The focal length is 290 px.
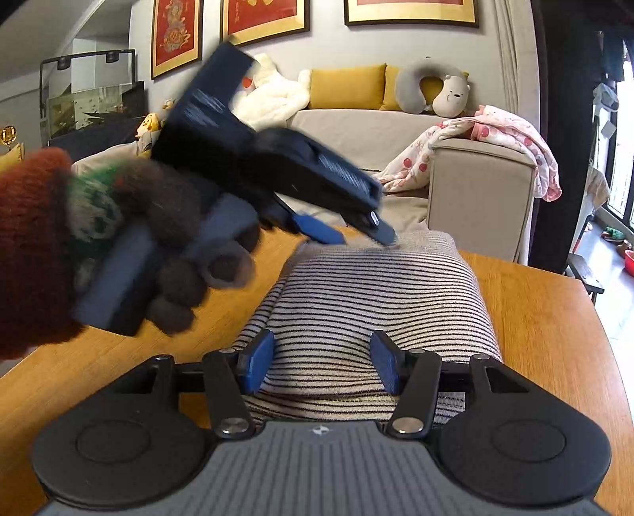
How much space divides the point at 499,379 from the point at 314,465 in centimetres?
6.1

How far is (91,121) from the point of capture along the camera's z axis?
162.7cm

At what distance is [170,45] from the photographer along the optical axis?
1598 mm

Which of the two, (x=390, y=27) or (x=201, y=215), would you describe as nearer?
(x=201, y=215)

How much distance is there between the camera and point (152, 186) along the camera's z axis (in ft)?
0.39

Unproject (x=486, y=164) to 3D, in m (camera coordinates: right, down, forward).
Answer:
(0.336, -0.216, 0.510)

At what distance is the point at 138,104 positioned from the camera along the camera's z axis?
1.92m

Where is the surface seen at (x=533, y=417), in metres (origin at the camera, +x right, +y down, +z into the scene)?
(0.049, 0.034, 0.049)

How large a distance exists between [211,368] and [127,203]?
0.09 m

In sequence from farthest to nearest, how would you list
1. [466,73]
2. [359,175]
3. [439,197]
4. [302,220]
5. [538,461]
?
[466,73] > [439,197] > [302,220] > [359,175] > [538,461]

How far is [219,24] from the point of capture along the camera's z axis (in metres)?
1.38

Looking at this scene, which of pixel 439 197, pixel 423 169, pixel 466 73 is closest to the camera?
pixel 439 197

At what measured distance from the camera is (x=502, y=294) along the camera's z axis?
274mm

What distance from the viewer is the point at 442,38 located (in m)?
0.96

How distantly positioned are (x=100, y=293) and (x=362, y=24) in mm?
1588

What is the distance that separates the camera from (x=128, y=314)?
0.12 metres

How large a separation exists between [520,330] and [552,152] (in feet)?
3.11

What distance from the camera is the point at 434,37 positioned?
0.97 m

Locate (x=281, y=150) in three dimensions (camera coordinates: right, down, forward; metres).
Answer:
(-0.019, -0.058, 0.135)

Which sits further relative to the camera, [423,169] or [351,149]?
[351,149]

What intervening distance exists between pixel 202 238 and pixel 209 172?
3.5 cm

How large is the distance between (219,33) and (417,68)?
1.37 m
